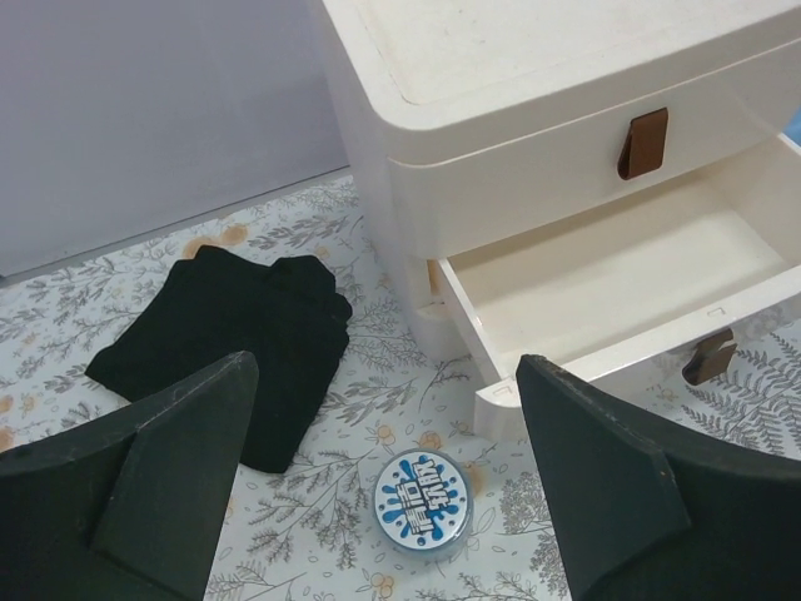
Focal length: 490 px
From one end to the other, the brown drawer handle at column 643, row 149 is roughly 3 centimeters.
The camera is separated from the black cloth by 46 centimeters.
The distance between the lens and the brown drawer handle at column 643, row 149 is 26 centimeters.
